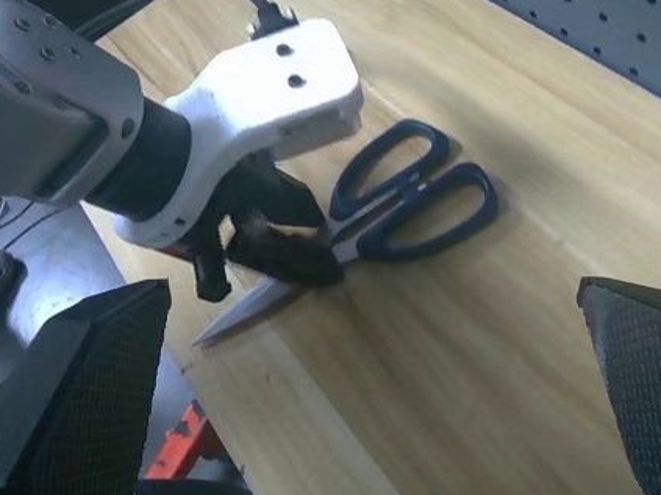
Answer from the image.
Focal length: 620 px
From the lens, the spot at pixel (596, 67) is about 352 millimetres away.
Of the spot at pixel (310, 478) and the spot at pixel (544, 156), the one in front from the camera's view is the spot at pixel (310, 478).
The distance between the camera and the spot at pixel (583, 41) comes out to 352 millimetres.
As the crow flies, the spot at pixel (371, 153) to the spot at pixel (544, 156) is 96 millimetres.
Between the spot at pixel (63, 83) and the spot at pixel (372, 155), the one lying at greater depth is the spot at pixel (372, 155).
The actual distance between the spot at pixel (596, 67) and the spot at pixel (372, 155) is close to 135 millimetres.
